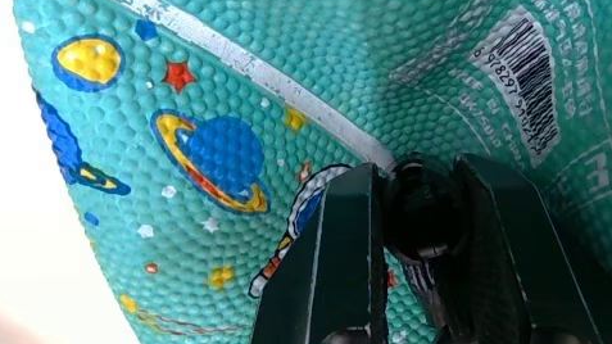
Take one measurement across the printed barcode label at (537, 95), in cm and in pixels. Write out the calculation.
Real size ~ 2.1 cm
Edges: (496, 25), (561, 136)
Apparent size = sqrt((561 - 496)**2 + (136 - 25)**2) = 129 px
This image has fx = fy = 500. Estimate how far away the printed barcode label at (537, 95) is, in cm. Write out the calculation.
Distance = focal length * real size / apparent size = 500 * 2.1 / 129 = 8.1 cm
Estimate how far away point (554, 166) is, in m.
0.080
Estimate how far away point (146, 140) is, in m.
0.082
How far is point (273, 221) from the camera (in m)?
0.099
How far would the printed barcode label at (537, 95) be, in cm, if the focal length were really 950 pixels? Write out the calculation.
Distance = focal length * real size / apparent size = 950 * 2.1 / 129 = 15.5 cm
